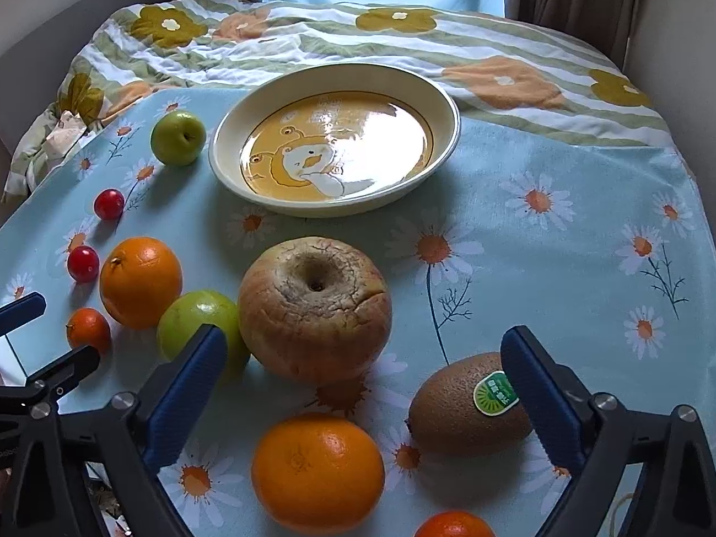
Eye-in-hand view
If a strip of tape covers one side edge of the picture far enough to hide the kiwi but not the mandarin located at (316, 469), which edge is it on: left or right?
right

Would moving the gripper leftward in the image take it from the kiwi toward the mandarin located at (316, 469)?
yes

